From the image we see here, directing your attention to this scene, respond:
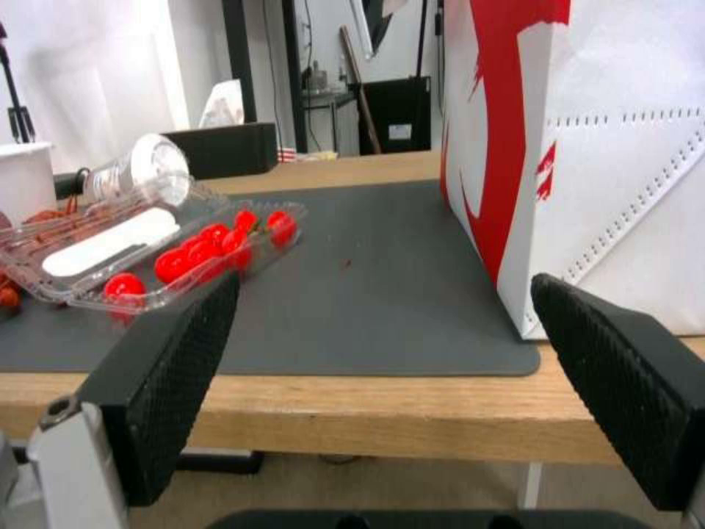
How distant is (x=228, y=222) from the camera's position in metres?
0.403

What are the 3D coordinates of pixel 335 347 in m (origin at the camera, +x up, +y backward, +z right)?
(-0.039, -0.228, -0.011)

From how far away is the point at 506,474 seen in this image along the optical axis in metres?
1.092

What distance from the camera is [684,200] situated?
0.556ft

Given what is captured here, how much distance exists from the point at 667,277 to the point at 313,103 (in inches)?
69.47

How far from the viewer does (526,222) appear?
0.615ft

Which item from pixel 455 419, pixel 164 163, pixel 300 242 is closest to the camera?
pixel 455 419

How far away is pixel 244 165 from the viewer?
761 millimetres

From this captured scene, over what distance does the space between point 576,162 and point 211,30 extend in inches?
37.86

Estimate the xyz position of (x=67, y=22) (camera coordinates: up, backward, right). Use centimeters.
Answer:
(41.3, -80.1, -64.7)

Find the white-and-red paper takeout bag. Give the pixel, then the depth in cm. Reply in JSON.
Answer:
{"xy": [587, 147], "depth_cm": 16.7}

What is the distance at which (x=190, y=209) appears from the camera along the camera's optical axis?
42.3 centimetres

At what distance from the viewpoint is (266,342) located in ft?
0.788

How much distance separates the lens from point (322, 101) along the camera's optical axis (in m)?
1.824

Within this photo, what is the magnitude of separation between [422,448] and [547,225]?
0.106 m

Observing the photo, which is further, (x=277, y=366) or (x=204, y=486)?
(x=204, y=486)

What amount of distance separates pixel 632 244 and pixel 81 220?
46.1 cm

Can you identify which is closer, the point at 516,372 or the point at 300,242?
the point at 516,372
